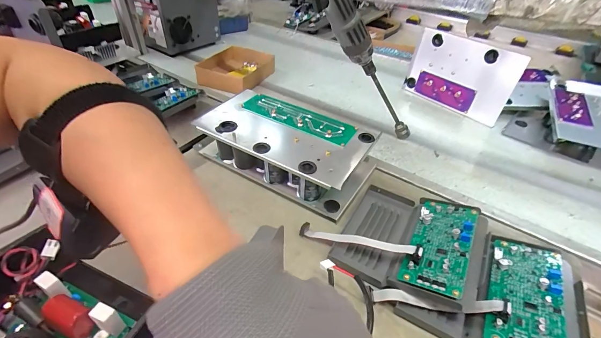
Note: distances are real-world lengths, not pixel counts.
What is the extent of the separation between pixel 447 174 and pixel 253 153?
0.34 m

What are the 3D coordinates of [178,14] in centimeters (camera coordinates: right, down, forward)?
(-32.1, -40.5, 80.5)

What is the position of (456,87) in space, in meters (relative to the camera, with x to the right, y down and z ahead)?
(0.350, -0.183, 0.687)

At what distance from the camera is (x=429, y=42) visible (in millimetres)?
700

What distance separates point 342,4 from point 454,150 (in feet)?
1.19

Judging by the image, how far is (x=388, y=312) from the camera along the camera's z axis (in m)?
0.35

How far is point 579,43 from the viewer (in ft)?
3.75

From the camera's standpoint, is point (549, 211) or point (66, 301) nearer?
point (66, 301)

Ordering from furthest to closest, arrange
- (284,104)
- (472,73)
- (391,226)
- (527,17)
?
1. (472,73)
2. (284,104)
3. (391,226)
4. (527,17)

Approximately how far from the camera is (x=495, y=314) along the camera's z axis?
311 millimetres

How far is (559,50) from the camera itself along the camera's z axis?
1.18 meters

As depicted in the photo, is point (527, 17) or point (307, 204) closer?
point (527, 17)

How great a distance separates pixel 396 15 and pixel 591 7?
121.8 centimetres

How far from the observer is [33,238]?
23.5cm

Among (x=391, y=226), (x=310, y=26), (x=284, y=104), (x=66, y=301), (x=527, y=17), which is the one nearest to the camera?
(x=66, y=301)

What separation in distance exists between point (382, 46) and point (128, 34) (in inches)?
32.95

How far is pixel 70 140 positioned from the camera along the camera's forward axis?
0.17 m

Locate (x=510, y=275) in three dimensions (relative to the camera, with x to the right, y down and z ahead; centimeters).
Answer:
(23.9, 12.2, 35.0)

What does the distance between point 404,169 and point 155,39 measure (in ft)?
2.50

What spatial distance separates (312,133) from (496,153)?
37.4 centimetres

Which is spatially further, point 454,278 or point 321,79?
point 321,79

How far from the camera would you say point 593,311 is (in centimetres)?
40.2

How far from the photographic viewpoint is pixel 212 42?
2.976 ft
